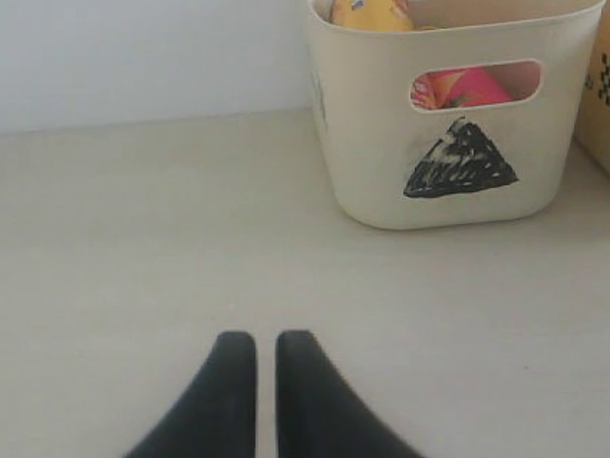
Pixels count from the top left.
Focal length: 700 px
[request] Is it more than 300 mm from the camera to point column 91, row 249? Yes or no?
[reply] yes
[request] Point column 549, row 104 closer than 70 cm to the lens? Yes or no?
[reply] yes
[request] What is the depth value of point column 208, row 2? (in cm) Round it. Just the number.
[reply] 62
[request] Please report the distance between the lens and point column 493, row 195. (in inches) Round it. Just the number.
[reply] 19
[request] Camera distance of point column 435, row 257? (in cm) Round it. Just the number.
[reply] 46
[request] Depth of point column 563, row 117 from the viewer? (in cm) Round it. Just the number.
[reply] 45
